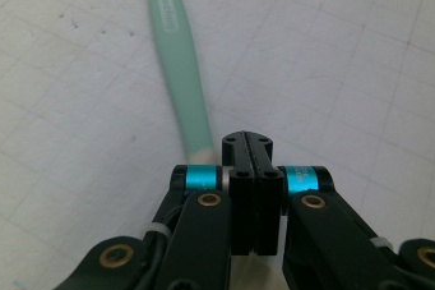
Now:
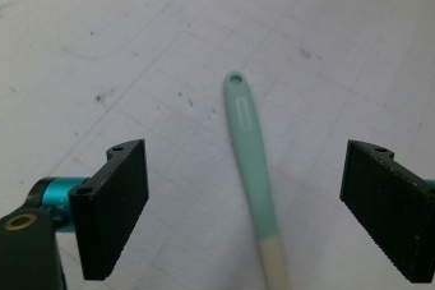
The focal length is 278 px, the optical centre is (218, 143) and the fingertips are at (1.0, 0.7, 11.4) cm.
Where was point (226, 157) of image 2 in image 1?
[115, 82]
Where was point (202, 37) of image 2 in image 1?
out of view
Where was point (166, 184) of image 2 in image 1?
[35, 120]
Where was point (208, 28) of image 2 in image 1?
out of view
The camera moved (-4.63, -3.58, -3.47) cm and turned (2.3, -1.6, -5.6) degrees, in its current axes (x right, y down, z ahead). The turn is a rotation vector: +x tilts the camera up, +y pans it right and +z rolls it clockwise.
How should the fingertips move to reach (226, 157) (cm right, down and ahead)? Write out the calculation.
In image 1: (115, 82)
Lens distortion: small
Without the rotation = (115, 82) rotated by (-2.3, 1.6, 5.6) degrees = (130, 85)
Shift in x = 130 - 226 = -96 px
Pixels from centre = 130 - 218 = -88 px
Depth = (focal length × move right - pixels from centre × move ahead) / shift = (278 × (-4.63) - (-88) × (-3.47)) / (-96) = (-1287.14 - 305.36) / (-96) = -1592.5 / (-96) = 16.6 cm
Right of the camera = (x - centre x) × depth / focal length = (226 - 218) × 16.6 / 278 = 0.5 cm
Down from the camera = (y - centre y) × depth / focal length = (157 - 143) × 16.6 / 278 = 0.8 cm
Offset = (right, down, depth) - fingertips = (0.5, 0.8, 16.6) - (1.0, 0.7, 11.4) = (-0.5, 0.1, 5.2) cm
Would closing now pinch that exact spot? no
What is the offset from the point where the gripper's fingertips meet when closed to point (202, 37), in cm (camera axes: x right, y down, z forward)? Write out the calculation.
In image 1: out of view, so can't triangulate
Depth ≈ 20.4 cm
Right of the camera = (x - centre x) × depth / focal length = (202 - 218) × 20.4 / 278 = -1.2 cm
Down from the camera = (y - centre y) × depth / focal length = (37 - 143) × 20.4 / 278 = -7.8 cm
Offset = (right, down, depth) - fingertips = (-1.2, -7.8, 20.4) - (1.0, 0.7, 11.4) = (-2.2, -8.5, 9.0) cm
Would closing now pinch that exact spot? no
